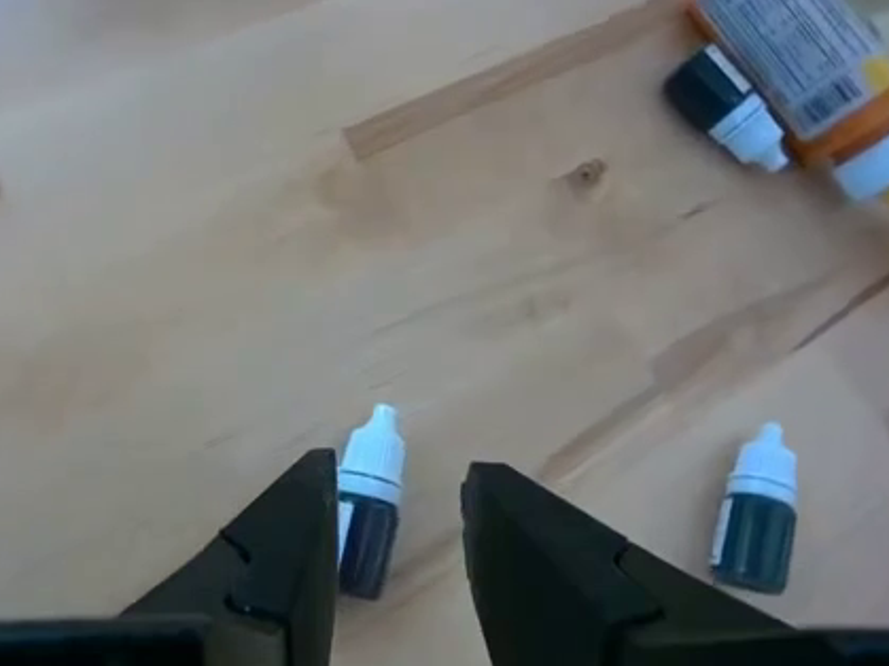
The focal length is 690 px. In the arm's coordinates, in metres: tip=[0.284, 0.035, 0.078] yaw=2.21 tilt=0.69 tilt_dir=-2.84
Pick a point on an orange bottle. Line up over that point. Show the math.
Orange bottle: at (809, 51)
Going straight down, the gripper lands at: (308, 517)
Gap right in the picture ≈ 0.152 m
Gap up in the picture ≈ 0.146 m
Picture right, in the arm's axes = (cos(yaw), sin(yaw)) = (cos(2.21), sin(2.21)) = (-0.597, 0.803)
Picture up, in the arm's axes = (-sin(yaw), cos(yaw)) = (-0.803, -0.597)
Move = gap right × picture right + gap up × picture up = 0.152 × (-0.597, 0.803) + 0.146 × (-0.803, -0.597) = (-0.208, 0.035) m
Goal = tip + move = (0.284, 0.035) + (-0.208, 0.035) = (0.076, 0.070) m
Length of the move = √((-0.208)² + 0.035²) = 0.211 m
Lined up before the move (within 0.02 m)? 0.211 ≥ 0.02, so no
